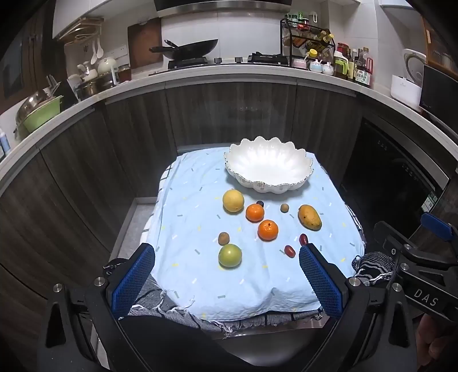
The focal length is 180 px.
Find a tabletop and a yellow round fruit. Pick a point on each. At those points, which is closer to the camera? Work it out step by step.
Tabletop: at (258, 286), depth ≈ 30.5 cm
Yellow round fruit: at (233, 200), depth ≈ 43.4 cm
Comparison: 30.5 < 43.4
Closer: tabletop
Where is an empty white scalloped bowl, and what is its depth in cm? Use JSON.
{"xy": [303, 160], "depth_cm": 54.4}
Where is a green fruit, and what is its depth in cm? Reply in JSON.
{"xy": [230, 255], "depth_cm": 32.5}
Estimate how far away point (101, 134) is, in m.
0.701
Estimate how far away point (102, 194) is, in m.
0.742
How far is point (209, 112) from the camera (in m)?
0.735
